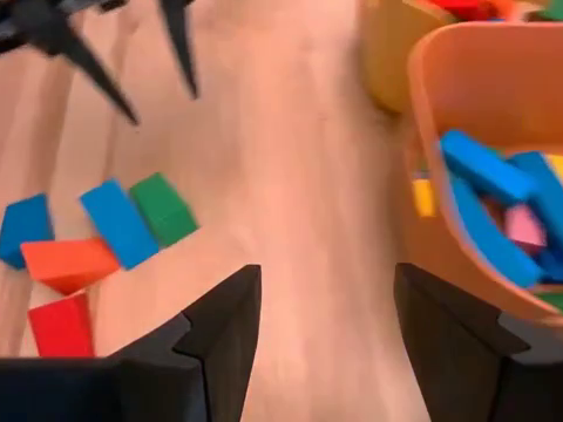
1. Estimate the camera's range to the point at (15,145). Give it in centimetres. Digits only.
33.5
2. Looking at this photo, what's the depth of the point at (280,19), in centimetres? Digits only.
42.2
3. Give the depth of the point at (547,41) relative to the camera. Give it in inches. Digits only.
9.7
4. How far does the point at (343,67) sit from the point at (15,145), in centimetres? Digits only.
31.0
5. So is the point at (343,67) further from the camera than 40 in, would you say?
nope
